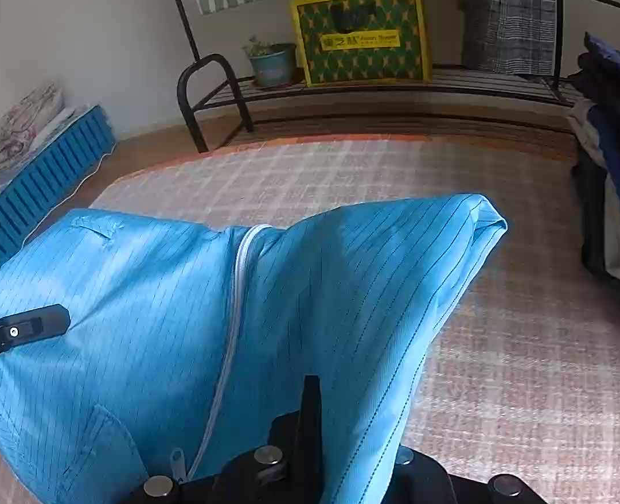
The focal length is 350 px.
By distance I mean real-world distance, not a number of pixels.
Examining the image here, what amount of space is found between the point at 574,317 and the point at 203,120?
5.717ft

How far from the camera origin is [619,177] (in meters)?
0.179

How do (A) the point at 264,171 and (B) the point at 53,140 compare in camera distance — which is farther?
(B) the point at 53,140

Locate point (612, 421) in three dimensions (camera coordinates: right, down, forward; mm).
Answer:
(223, 116, 165)

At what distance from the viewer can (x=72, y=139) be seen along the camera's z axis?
161.1 centimetres

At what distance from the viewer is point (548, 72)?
62.4cm

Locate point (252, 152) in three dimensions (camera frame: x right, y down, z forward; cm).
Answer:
(-9.2, -16.0, 54.6)

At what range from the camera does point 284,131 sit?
4.153 feet

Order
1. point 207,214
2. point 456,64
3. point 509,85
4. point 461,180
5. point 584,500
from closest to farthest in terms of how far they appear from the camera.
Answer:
point 584,500, point 461,180, point 207,214, point 509,85, point 456,64

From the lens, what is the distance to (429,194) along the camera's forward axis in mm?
369

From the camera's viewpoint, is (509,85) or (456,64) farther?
(456,64)

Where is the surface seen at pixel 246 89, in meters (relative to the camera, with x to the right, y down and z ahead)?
(-0.219, -0.560, 1.109)

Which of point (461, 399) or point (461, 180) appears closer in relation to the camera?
point (461, 399)

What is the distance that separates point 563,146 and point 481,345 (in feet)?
3.373

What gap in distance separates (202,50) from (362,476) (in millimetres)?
1661

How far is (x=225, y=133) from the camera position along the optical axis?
4.618 ft

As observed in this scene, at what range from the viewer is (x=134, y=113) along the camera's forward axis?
5.817ft

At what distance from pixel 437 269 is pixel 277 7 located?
1.387 meters

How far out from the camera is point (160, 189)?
1.841ft

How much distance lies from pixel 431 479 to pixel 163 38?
1880 millimetres

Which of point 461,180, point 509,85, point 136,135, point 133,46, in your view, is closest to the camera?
point 461,180

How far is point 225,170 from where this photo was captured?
528 mm

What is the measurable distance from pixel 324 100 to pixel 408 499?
1431mm
